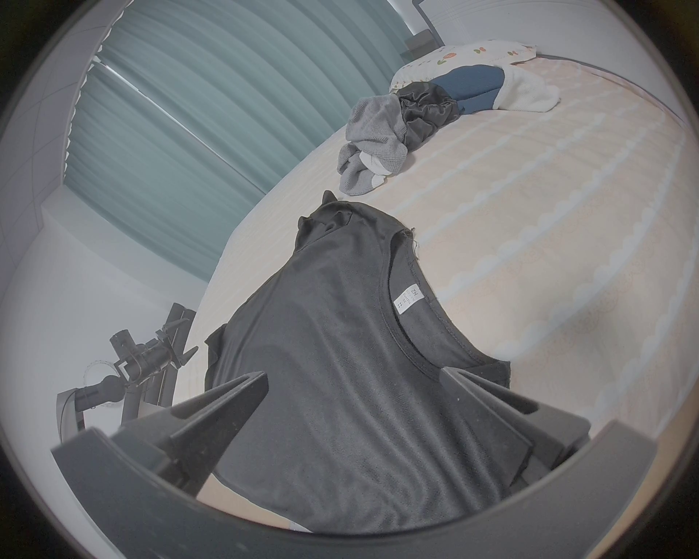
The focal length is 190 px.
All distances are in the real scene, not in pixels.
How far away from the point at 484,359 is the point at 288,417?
0.756 ft

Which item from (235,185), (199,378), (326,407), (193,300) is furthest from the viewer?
(193,300)

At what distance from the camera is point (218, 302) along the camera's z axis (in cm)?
63.9

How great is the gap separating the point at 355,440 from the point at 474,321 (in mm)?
153

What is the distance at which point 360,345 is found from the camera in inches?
7.66

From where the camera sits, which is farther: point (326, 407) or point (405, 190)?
point (405, 190)

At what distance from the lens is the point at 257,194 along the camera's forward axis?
149.8 centimetres

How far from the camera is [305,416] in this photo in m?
0.189

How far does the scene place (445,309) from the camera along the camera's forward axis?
0.164 m

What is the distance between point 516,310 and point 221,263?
1.311 m

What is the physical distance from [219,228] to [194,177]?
0.583m

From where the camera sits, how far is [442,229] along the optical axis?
0.204 m

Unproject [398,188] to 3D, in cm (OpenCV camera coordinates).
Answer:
(8.3, -15.3, 29.3)

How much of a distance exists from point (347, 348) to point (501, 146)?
14.20 inches

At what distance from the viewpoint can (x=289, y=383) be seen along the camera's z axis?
0.229 m

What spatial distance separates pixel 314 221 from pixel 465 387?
36.9 centimetres

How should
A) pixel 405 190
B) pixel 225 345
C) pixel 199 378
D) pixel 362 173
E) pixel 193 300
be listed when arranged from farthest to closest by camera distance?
pixel 193 300 > pixel 199 378 > pixel 225 345 > pixel 362 173 > pixel 405 190

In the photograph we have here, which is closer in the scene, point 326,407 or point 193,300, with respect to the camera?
point 326,407

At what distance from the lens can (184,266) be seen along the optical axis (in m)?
1.979

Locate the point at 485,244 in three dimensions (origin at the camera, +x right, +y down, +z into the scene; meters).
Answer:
(0.139, -0.036, 0.164)

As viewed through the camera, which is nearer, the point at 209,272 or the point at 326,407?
the point at 326,407

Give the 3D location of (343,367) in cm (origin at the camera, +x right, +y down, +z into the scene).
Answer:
(-0.6, 9.5, 19.3)

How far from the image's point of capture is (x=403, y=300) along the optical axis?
19.3 centimetres
